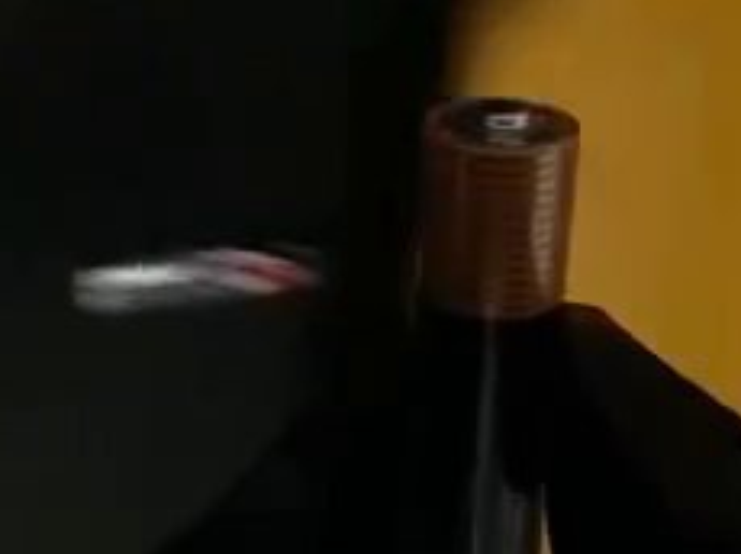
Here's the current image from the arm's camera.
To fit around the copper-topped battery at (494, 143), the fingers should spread 1.3 cm.
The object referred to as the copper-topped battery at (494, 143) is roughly 1.9 cm long.
